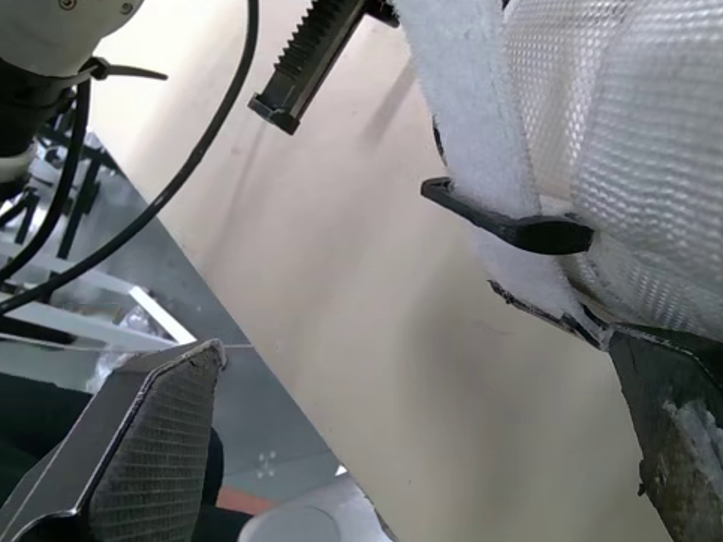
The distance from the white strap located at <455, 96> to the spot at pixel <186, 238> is 8.9 in.
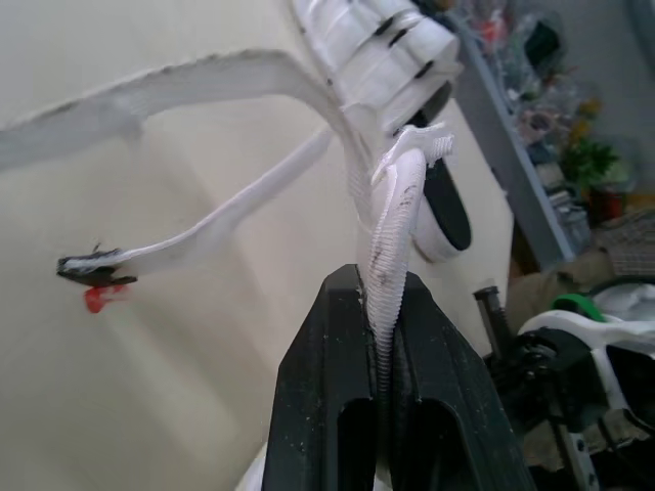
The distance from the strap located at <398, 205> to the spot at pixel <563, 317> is 9.6 in.
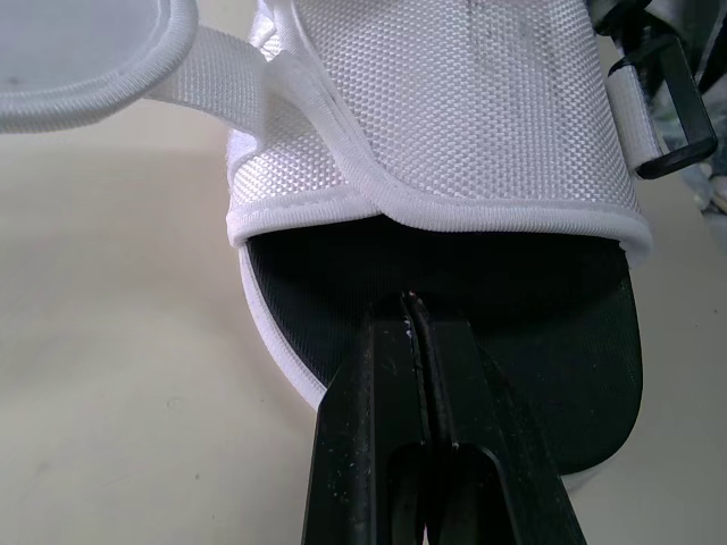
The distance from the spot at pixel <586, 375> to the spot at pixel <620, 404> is 0.4 in.
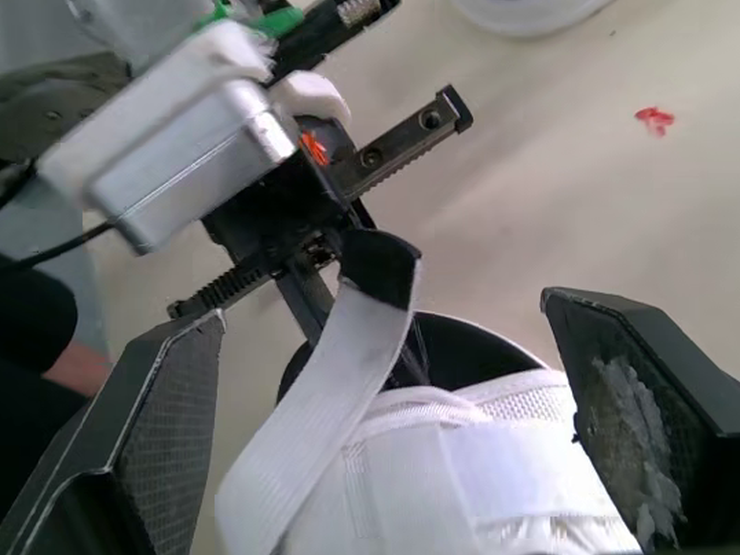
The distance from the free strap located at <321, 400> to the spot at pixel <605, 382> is 3.0 in.
